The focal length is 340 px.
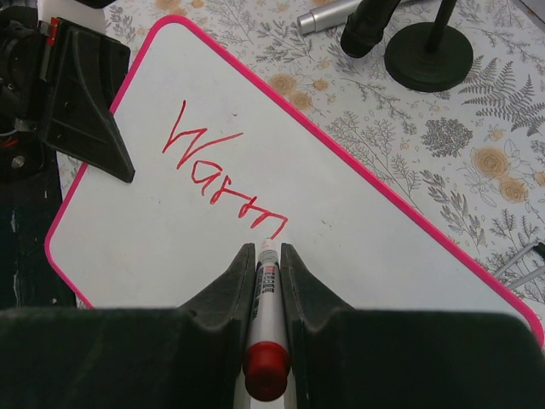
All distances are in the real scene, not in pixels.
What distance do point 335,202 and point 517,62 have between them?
41.3cm

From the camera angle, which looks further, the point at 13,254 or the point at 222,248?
the point at 13,254

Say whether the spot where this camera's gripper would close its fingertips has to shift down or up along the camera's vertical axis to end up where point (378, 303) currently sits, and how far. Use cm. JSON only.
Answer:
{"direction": "down", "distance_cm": 4.6}

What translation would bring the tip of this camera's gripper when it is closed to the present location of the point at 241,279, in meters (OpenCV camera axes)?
(-0.008, 0.003, -0.046)

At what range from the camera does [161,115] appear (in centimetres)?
26.7

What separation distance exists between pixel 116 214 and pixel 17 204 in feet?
0.843

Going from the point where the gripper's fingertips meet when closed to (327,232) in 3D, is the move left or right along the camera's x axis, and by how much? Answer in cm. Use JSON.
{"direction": "right", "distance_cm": 4.0}

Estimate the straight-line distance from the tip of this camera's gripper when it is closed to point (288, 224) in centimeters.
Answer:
9.7

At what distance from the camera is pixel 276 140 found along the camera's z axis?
239mm

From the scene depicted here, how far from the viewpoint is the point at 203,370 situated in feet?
0.172

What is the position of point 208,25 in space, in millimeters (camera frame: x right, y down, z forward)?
(-105, -297, 539)

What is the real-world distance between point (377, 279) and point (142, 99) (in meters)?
0.227

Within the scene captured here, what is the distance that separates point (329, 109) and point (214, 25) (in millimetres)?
250

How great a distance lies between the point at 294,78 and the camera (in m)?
0.479

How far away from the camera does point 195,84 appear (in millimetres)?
253

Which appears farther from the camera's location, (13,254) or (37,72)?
(13,254)

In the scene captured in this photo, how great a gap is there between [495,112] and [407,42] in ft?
0.497

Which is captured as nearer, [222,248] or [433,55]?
[222,248]

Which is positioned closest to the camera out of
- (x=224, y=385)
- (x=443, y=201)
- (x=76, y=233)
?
(x=224, y=385)

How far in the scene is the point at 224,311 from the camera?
0.079 metres

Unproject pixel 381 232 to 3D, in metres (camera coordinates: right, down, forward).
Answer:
(0.072, 0.016, 0.222)

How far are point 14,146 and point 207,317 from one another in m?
0.550

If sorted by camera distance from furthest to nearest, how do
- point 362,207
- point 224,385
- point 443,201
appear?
point 443,201 > point 362,207 > point 224,385

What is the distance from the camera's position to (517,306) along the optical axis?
192 millimetres

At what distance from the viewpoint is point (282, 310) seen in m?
0.096

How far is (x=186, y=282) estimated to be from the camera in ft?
0.930

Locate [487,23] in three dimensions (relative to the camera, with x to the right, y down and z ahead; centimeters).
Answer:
(31.2, -26.8, 48.0)
